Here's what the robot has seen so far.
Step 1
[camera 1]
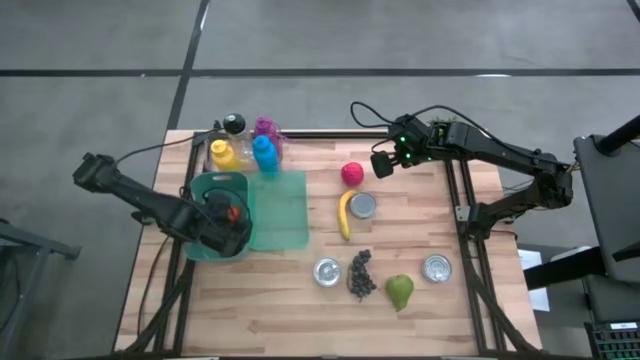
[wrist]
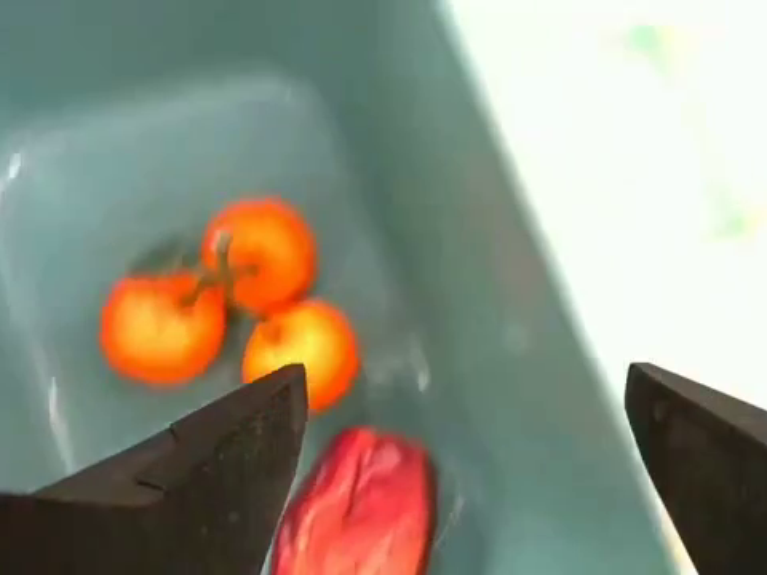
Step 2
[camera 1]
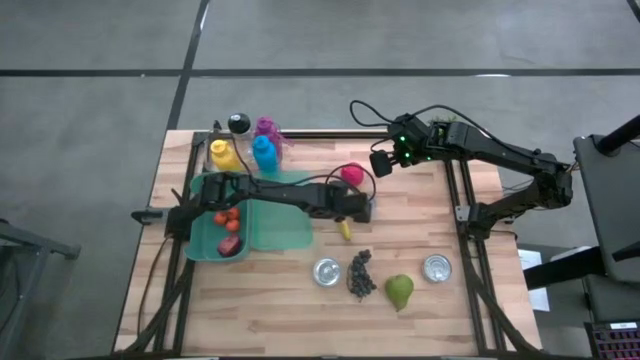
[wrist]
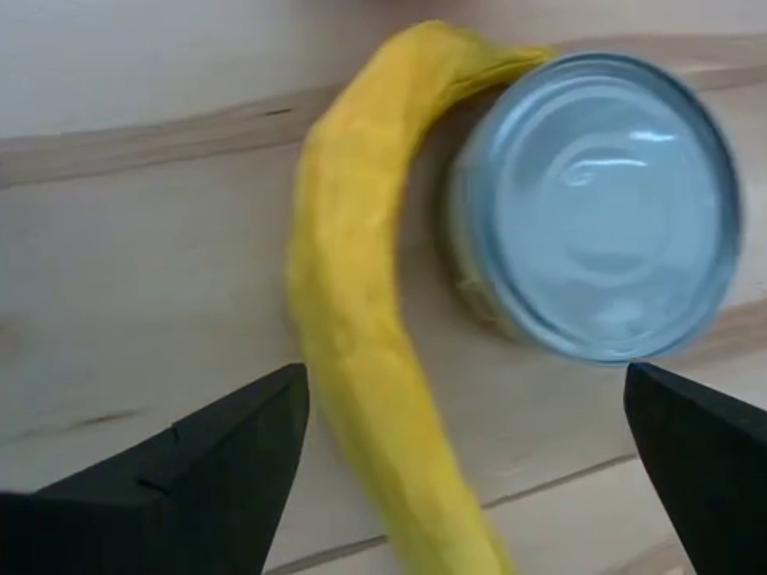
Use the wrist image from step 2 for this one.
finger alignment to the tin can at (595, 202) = Right 0.037 m; up 0.030 m
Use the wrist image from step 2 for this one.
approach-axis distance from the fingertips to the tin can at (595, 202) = 0.047 m
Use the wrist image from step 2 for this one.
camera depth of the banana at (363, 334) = 0.120 m
